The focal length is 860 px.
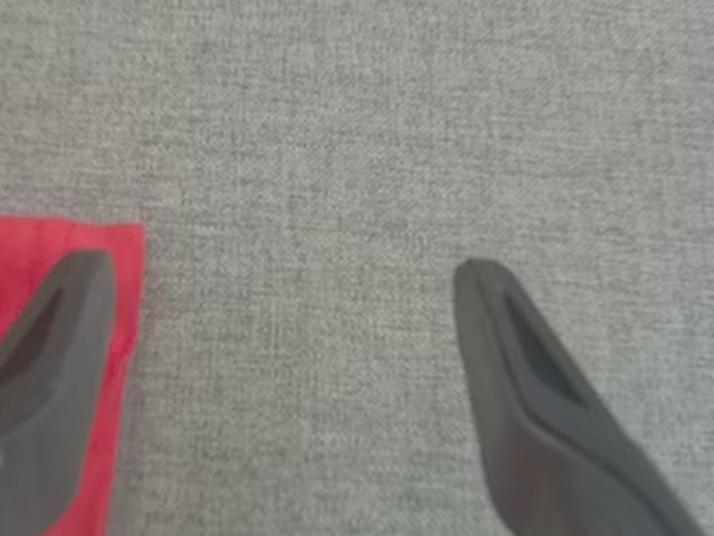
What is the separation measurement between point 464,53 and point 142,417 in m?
0.089

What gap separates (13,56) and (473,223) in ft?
0.292

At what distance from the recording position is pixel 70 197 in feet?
0.479

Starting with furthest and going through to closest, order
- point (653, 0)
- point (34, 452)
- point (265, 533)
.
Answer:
point (653, 0) → point (265, 533) → point (34, 452)

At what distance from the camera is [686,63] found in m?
0.171

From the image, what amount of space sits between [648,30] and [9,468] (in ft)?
0.478

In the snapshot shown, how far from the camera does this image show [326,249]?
0.496 ft

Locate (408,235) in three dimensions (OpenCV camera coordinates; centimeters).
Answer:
(0.9, -0.6, 15.4)

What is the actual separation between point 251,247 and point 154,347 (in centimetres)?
2.4

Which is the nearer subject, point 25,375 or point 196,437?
point 25,375

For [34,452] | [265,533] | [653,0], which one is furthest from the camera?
[653,0]

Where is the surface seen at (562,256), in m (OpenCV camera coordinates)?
(0.036, -0.002, 0.158)

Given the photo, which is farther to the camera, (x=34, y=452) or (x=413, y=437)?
(x=413, y=437)

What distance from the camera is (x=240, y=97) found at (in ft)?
0.509

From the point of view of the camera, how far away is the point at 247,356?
0.145 metres

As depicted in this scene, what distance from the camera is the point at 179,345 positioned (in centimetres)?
14.4

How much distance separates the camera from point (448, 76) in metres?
0.163

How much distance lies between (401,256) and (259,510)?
0.049m

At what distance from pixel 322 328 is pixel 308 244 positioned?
1.5 cm

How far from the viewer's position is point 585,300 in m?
0.157

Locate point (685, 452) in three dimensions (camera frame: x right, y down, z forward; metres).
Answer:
(0.054, 0.031, 0.155)

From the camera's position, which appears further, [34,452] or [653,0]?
[653,0]

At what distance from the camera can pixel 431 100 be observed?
0.527ft
